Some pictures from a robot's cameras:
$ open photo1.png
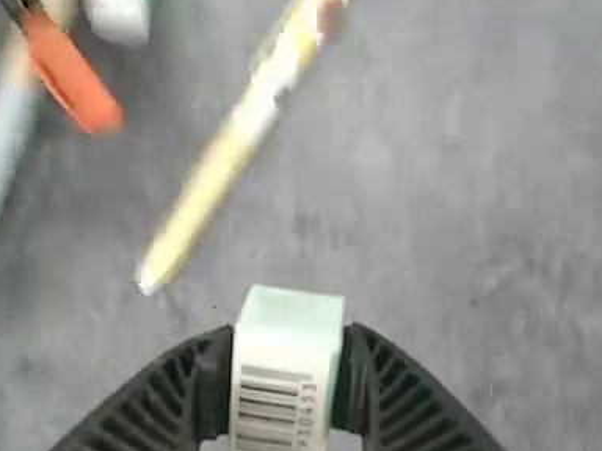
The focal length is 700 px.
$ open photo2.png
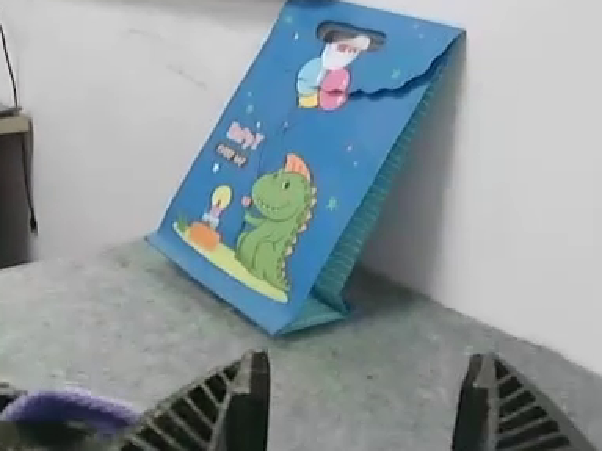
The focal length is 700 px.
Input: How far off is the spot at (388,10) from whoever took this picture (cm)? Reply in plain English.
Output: Its depth is about 57.5 centimetres.
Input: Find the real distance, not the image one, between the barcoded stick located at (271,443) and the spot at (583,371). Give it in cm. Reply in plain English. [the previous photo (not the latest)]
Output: That's roughly 18.9 centimetres.
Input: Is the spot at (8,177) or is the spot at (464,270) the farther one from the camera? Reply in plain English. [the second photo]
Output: The spot at (8,177) is the farther one.
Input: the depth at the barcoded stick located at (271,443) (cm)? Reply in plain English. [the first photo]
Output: Approximately 12.4 centimetres.
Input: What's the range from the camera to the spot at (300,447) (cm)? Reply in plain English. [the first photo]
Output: Roughly 12.4 centimetres from the viewpoint.
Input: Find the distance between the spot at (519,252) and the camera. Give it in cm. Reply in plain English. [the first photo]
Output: 27.6 centimetres.
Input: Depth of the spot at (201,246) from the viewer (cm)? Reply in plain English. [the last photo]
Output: Estimated at 59.9 centimetres.
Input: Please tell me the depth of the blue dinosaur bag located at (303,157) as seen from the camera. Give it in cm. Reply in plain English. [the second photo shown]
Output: Approximately 56.4 centimetres.
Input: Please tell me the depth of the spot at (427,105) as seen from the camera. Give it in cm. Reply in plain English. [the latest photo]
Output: Roughly 52.3 centimetres.
